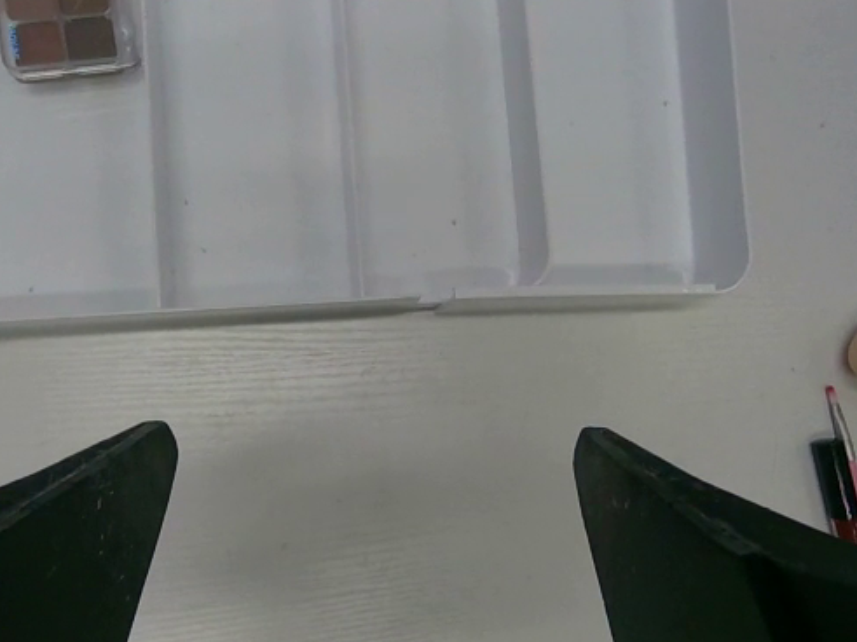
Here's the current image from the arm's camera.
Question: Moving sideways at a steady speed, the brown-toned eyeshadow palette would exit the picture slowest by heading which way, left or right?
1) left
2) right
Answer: 2

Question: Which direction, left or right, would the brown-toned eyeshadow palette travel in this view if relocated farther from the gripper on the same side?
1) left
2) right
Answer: 1

